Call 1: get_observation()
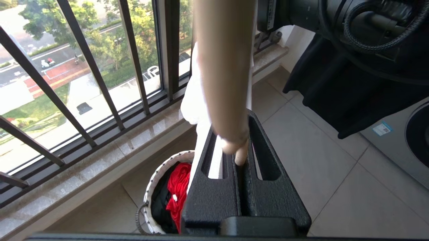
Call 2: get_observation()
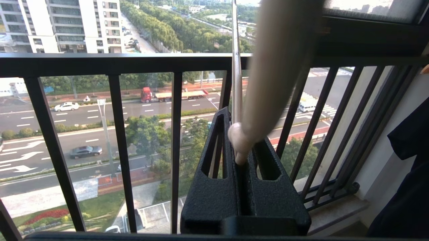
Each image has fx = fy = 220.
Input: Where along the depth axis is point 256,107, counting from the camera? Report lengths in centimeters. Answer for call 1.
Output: 120.9 centimeters
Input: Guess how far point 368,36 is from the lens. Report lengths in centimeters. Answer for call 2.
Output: 57.6 centimeters
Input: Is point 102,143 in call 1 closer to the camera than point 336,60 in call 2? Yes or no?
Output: no
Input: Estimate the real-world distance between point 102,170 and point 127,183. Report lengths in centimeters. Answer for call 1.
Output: 19.7 centimeters
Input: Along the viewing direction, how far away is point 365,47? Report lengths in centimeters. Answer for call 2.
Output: 58.1 centimeters
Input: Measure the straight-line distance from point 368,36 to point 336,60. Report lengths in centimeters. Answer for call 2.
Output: 12.8 centimeters
